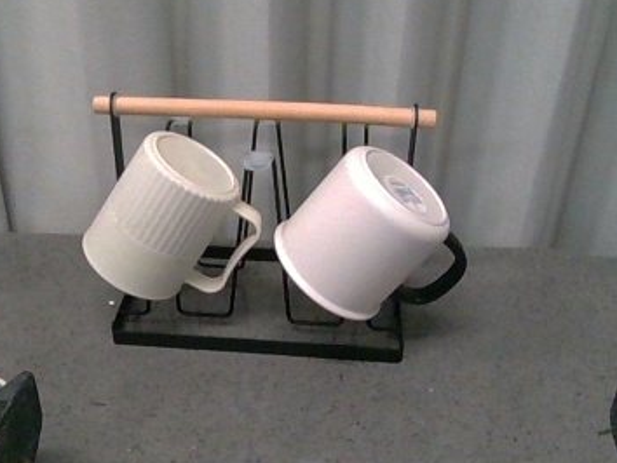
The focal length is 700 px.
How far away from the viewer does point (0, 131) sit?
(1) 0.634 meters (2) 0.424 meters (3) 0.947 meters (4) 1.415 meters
(1) 0.634 meters
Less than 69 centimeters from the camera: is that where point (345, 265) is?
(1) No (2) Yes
(2) Yes
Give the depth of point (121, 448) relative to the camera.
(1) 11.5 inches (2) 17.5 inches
(2) 17.5 inches
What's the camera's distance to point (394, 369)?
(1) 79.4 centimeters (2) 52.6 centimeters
(2) 52.6 centimeters
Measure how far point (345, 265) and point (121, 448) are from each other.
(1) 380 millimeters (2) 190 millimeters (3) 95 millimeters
(2) 190 millimeters
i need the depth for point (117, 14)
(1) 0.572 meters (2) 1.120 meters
(1) 0.572 meters
